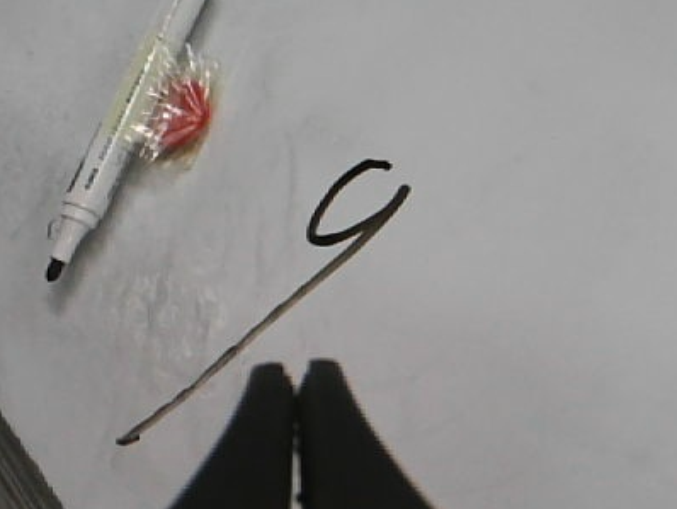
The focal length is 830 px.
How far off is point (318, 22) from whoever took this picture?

31.5 centimeters

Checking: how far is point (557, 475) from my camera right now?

23.1 centimeters

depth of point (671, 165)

25.3 centimeters

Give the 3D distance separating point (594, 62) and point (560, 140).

3.0 centimeters

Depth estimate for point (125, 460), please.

27.0 centimeters

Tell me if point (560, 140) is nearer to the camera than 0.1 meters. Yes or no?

no

